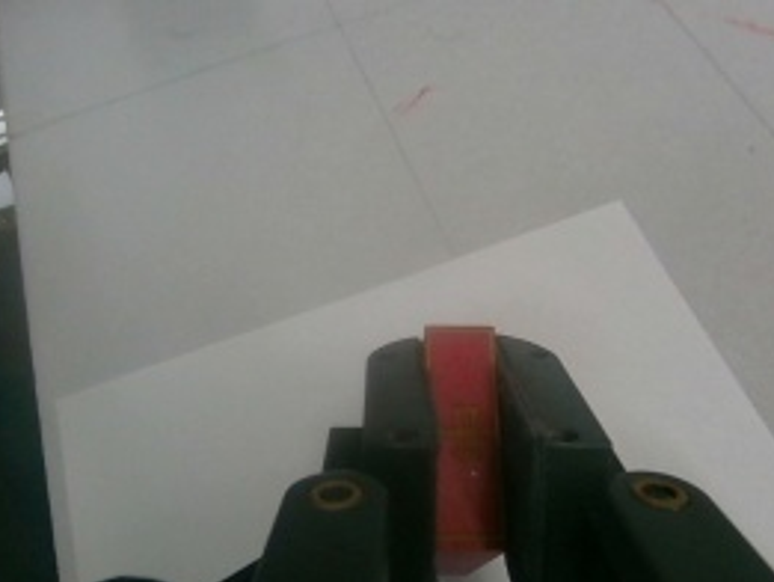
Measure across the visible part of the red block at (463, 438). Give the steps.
Physical size ≈ 3.9 cm
Edges: (458, 326), (470, 572)
Apparent size = √((470 - 458)² + (572 - 326)²) = 246 px
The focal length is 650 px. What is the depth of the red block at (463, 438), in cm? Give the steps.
Depth = focal length × physical size / apparent size = 650 × 3.9 / 246 = 10.3 cm
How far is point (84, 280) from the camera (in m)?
0.168
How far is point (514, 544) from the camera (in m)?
0.083
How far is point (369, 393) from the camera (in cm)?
9.1
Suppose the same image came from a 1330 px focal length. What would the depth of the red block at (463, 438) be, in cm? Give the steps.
Depth = focal length × physical size / apparent size = 1330 × 3.9 / 246 = 21.1 cm
